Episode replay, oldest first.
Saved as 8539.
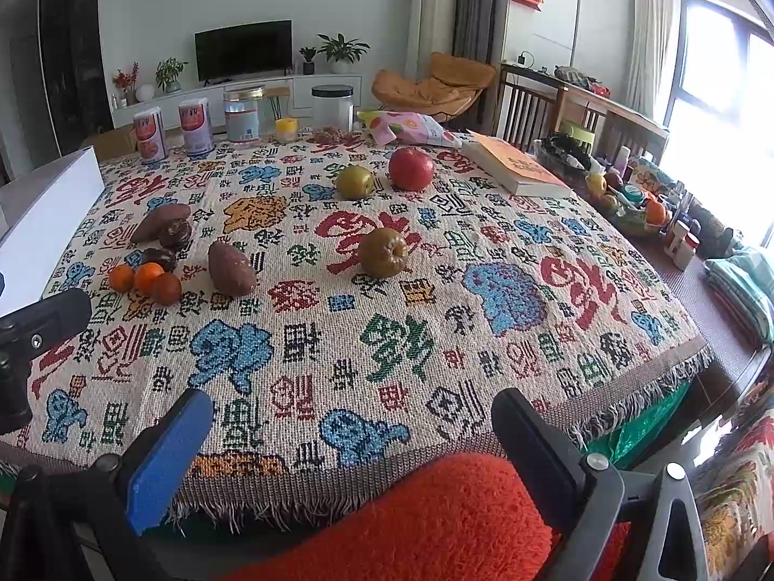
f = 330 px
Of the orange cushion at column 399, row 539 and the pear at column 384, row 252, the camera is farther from the pear.
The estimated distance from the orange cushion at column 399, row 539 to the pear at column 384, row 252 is 23.7 cm.
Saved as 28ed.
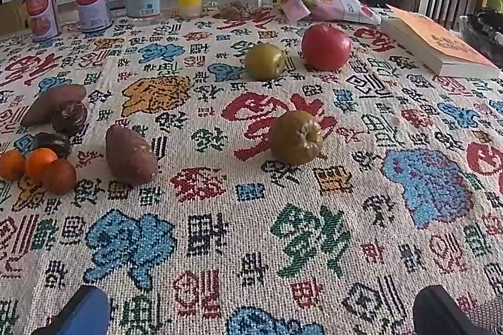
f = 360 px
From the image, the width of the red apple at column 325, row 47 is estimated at 6.8 cm.
